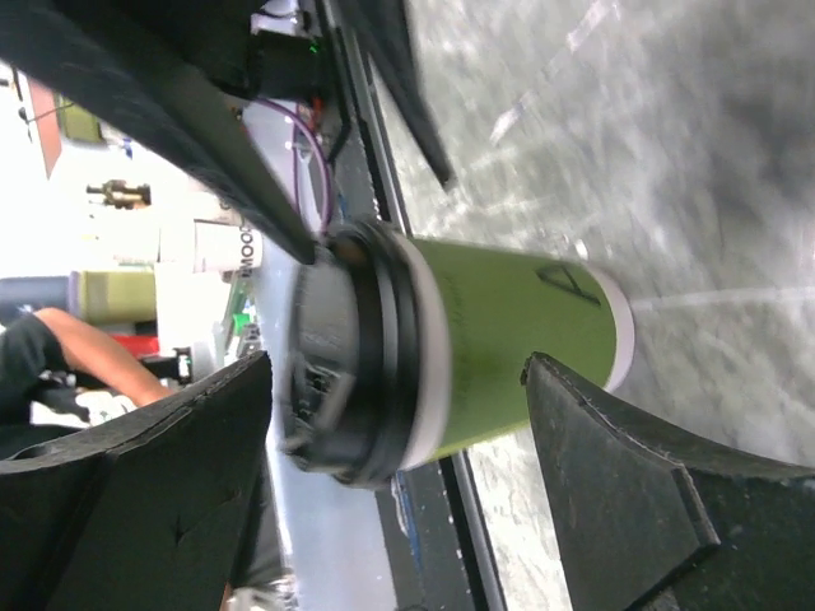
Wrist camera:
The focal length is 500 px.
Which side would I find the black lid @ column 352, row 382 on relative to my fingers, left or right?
left

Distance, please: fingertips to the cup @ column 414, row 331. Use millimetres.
roughly 19 mm

